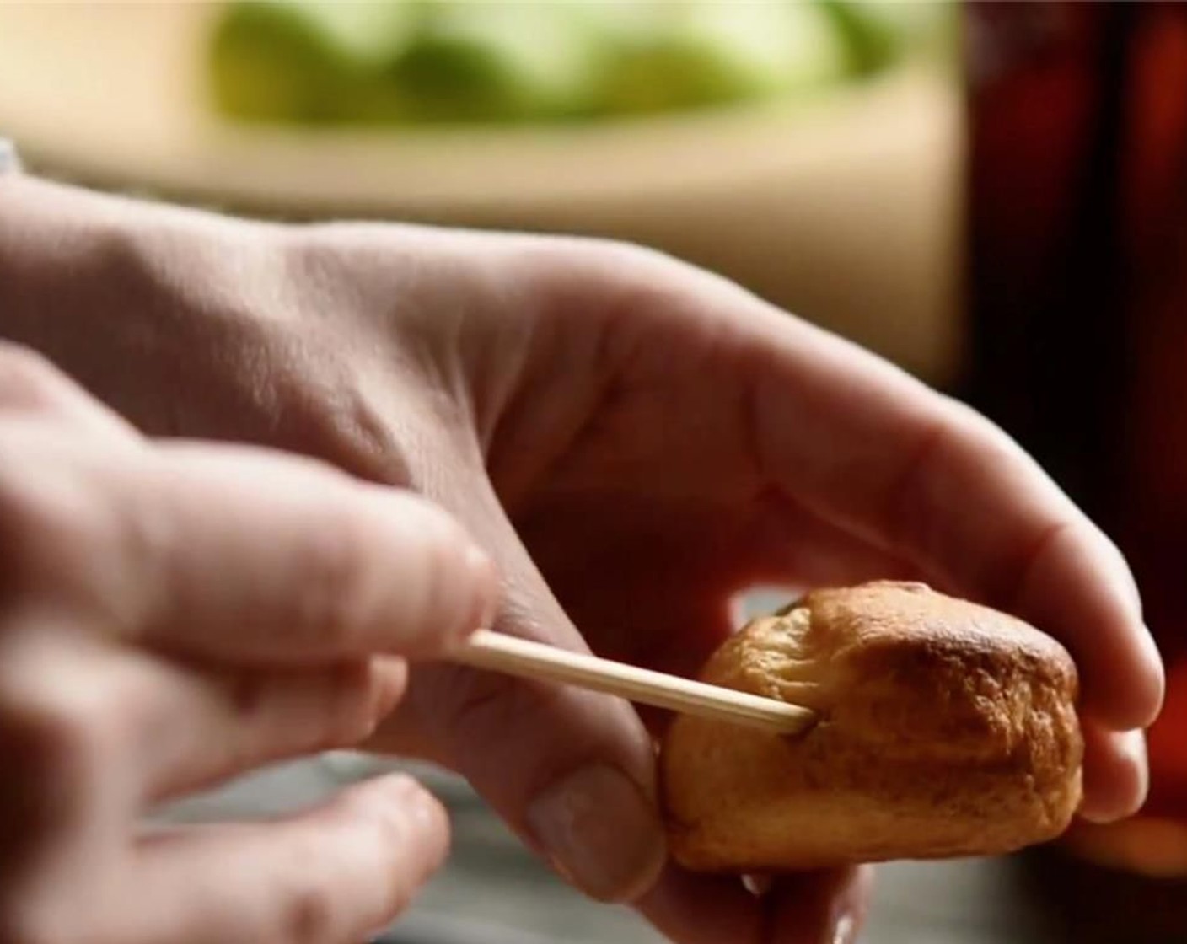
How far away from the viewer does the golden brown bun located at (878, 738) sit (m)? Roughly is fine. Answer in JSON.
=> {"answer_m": 0.34}
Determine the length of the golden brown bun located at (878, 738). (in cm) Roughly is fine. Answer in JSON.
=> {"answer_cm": 5}
